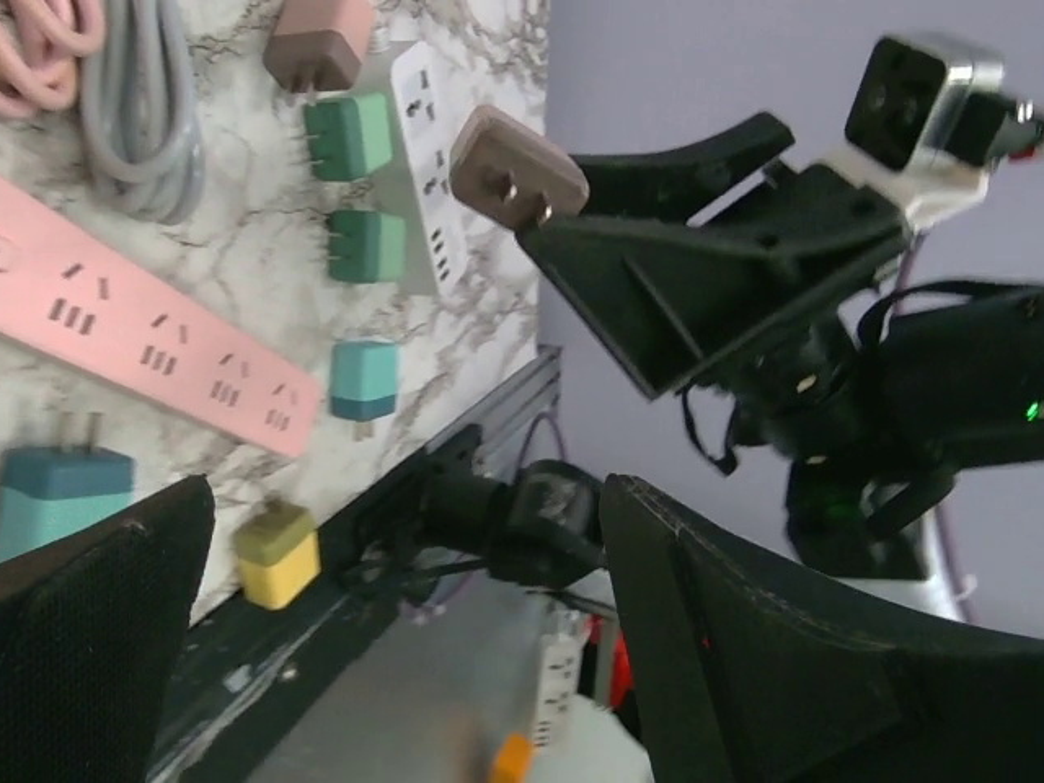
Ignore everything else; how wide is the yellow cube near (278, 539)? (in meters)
0.052 meters

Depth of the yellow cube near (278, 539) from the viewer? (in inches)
14.8 inches

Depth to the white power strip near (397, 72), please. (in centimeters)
39.0 centimeters

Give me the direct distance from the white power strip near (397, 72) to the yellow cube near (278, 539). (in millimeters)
263 millimeters

